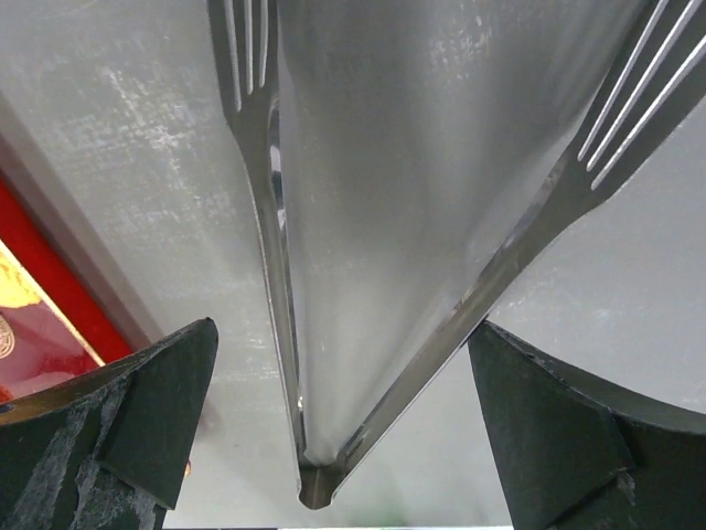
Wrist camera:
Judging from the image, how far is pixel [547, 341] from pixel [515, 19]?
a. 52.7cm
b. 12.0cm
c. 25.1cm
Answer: b
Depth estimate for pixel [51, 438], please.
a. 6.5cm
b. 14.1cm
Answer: a
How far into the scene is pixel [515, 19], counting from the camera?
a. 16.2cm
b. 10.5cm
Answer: b
